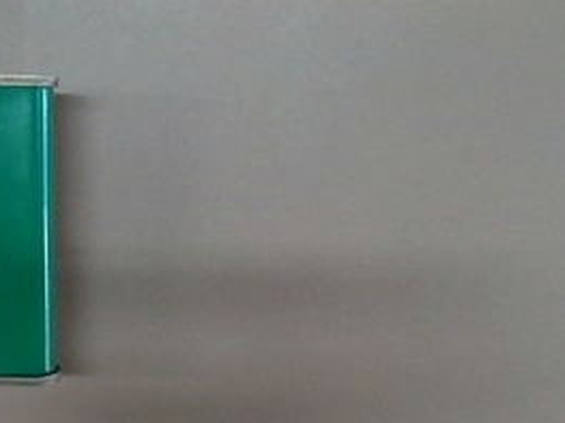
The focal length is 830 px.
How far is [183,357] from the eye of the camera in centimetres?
50.2

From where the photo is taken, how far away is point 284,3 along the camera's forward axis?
47.8 centimetres

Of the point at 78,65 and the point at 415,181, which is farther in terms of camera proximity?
the point at 415,181

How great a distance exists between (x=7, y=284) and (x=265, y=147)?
16.7 centimetres

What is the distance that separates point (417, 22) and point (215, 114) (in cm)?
12.1

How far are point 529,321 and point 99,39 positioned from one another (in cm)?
30.3

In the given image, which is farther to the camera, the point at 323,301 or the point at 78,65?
the point at 323,301

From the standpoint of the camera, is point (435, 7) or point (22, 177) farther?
point (435, 7)

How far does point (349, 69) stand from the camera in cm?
48.8

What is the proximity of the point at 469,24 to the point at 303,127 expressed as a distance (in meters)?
0.105

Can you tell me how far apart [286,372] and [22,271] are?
0.180 metres

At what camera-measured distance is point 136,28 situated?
1.544 ft

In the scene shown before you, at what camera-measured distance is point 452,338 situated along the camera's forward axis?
52.0cm

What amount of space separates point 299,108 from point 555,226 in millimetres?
166

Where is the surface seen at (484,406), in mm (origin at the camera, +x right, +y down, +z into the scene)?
(124, 122, 530)

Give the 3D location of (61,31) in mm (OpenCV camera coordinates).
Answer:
(-124, -101, 466)

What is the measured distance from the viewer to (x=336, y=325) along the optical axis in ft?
1.675

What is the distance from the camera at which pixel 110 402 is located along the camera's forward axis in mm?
501

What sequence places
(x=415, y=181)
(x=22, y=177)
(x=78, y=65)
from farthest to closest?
1. (x=415, y=181)
2. (x=78, y=65)
3. (x=22, y=177)

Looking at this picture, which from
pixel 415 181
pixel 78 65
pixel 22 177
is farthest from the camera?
pixel 415 181

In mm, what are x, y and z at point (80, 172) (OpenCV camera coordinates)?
(-118, -23, 478)

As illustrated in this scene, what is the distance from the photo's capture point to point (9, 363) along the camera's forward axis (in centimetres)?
42.0

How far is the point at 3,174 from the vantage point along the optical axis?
0.407m
